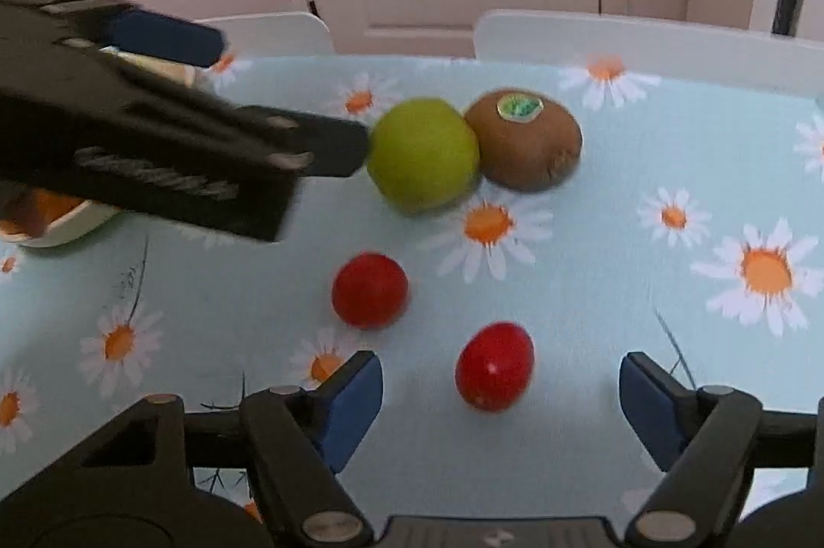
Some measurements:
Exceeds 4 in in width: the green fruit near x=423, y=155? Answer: No
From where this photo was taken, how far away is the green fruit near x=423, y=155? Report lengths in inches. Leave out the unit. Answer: 10.0
